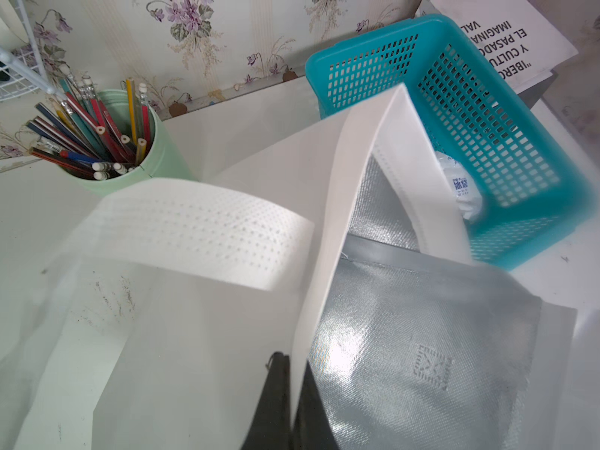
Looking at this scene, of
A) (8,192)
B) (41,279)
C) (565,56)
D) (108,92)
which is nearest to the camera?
(108,92)

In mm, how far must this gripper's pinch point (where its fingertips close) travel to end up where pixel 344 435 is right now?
92

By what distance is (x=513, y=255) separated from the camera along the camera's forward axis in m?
0.29

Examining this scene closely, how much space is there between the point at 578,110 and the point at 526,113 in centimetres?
35.0

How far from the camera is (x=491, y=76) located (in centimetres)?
37.1

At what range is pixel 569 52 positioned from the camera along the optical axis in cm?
43.0

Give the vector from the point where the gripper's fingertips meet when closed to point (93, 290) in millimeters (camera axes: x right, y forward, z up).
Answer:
(-289, 252, -37)

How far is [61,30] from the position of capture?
1.027 ft

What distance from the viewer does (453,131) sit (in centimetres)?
44.4

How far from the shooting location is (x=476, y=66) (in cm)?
38.4

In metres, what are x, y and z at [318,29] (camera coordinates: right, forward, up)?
(0.033, 0.466, 0.340)

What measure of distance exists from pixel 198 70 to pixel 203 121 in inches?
3.25

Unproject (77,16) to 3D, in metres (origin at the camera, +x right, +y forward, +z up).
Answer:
(-0.284, 0.309, 0.250)

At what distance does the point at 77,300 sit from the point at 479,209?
614 millimetres

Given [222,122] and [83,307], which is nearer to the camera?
[83,307]

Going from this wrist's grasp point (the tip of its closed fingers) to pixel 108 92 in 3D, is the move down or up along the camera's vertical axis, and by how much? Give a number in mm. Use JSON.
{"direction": "up", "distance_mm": 182}

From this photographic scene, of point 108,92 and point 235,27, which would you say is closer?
point 108,92

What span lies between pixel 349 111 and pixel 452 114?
1.429 feet

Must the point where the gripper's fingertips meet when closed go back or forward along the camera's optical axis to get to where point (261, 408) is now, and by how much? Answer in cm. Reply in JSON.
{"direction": "back", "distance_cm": 2.8}

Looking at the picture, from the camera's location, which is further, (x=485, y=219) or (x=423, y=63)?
(x=423, y=63)

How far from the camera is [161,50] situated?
15.03 inches

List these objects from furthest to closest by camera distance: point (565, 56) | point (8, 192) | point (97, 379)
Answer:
1. point (565, 56)
2. point (8, 192)
3. point (97, 379)

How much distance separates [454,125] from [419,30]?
0.510 feet

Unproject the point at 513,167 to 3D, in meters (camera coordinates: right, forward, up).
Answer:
(0.315, 0.382, 0.079)

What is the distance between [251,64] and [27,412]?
1.899ft

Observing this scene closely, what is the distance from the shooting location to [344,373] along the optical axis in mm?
152

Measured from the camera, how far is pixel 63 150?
0.24m
